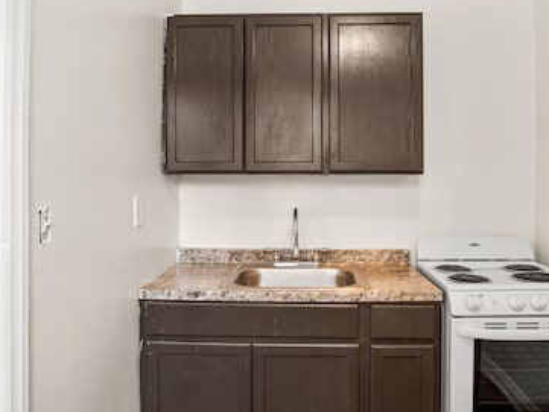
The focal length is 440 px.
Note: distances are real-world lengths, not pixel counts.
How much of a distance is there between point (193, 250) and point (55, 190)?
1.33 metres

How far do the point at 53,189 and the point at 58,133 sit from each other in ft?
0.55

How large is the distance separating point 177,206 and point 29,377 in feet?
4.87

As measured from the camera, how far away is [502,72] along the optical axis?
2.46m

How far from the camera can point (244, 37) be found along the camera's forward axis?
7.37 ft

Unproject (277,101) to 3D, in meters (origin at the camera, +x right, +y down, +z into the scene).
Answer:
(0.02, -0.54, 2.25)

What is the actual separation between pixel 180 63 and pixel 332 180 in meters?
1.06

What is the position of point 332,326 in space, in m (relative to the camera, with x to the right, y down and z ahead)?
(0.26, 0.52, 1.93)

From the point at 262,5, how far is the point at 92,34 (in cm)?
130

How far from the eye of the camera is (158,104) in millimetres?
2255

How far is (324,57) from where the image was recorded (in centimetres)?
221

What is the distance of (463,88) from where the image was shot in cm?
248

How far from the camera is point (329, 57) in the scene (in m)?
2.21

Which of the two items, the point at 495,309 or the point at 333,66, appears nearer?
the point at 495,309

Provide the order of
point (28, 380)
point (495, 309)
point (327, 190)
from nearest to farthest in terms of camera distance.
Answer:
point (28, 380) → point (495, 309) → point (327, 190)

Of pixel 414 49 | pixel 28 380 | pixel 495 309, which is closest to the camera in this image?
pixel 28 380

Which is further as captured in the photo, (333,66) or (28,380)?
(333,66)

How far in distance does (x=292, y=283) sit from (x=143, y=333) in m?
0.82

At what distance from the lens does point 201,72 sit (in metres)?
2.27

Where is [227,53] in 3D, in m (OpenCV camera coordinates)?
(-0.24, -0.79, 2.26)

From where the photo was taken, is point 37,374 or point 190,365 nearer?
point 37,374

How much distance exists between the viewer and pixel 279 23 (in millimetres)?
2221

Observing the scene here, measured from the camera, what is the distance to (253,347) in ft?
6.42
